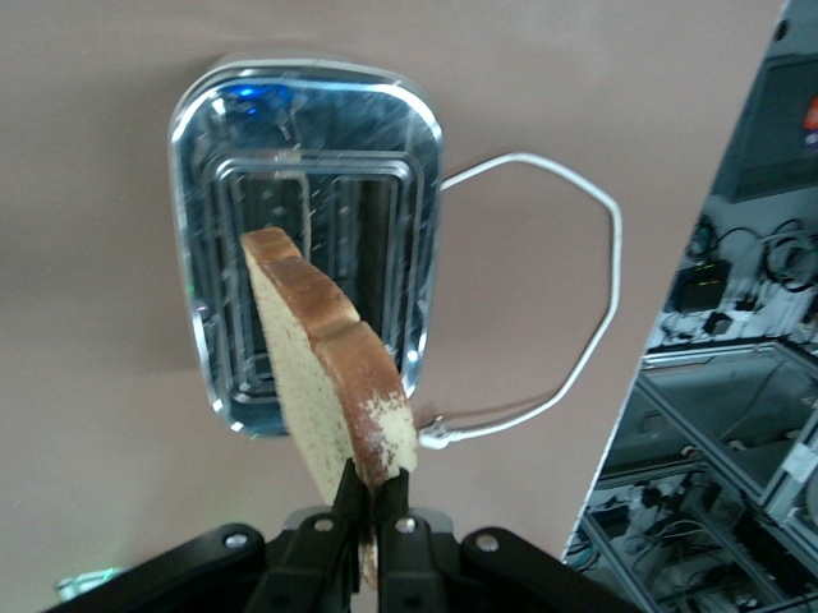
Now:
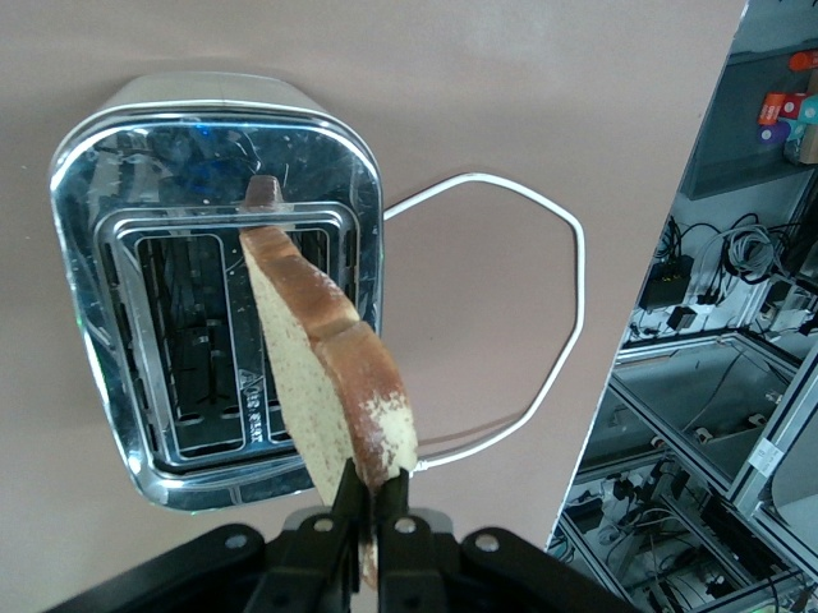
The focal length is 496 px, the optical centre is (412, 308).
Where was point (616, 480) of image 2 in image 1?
[644, 488]
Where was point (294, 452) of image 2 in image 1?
hidden
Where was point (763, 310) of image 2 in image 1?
[805, 321]
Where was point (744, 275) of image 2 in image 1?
[785, 282]
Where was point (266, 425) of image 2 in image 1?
hidden
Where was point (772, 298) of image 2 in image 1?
[815, 309]
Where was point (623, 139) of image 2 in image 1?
[661, 126]
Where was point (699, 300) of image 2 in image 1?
[737, 307]
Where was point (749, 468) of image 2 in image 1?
[783, 473]
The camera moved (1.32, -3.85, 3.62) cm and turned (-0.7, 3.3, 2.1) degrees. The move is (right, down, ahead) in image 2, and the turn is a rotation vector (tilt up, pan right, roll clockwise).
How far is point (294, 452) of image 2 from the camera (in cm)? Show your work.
In image 1: hidden, so can't triangulate
Depth by eye ≈ 32.1 cm
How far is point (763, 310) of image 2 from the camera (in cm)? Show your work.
In image 1: (805, 321)
Lens distortion: small
Corrected for the turn = (805, 321) rotated by (0.7, -3.3, -2.1) degrees = (761, 301)
Disparity in y = 301 − 310 = -9 px, too small to triangulate
Depth by eye ≈ 192.4 cm
